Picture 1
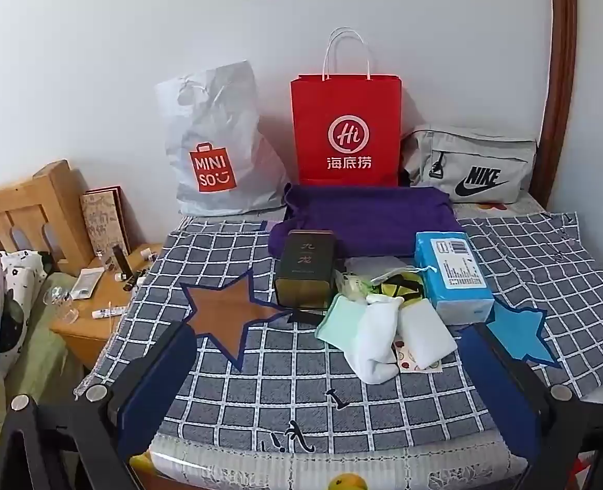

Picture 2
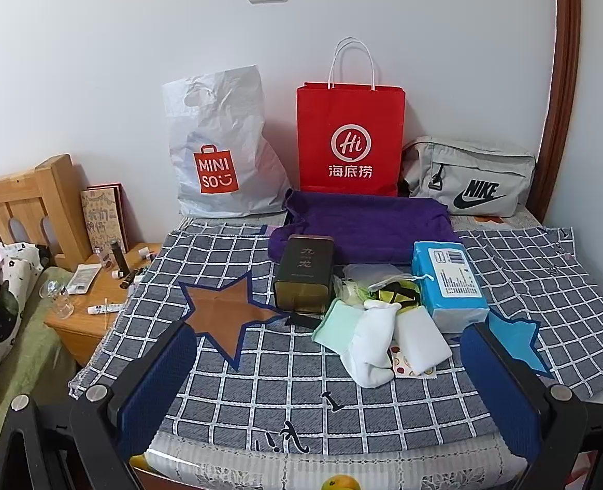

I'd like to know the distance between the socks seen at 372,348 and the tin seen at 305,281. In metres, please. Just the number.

0.134

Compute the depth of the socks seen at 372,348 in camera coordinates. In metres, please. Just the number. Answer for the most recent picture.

0.358

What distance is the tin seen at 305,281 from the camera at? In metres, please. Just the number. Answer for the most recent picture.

0.441

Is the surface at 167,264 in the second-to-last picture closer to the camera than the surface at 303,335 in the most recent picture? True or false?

false

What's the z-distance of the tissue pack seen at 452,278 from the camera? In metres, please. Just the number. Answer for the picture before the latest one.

0.410

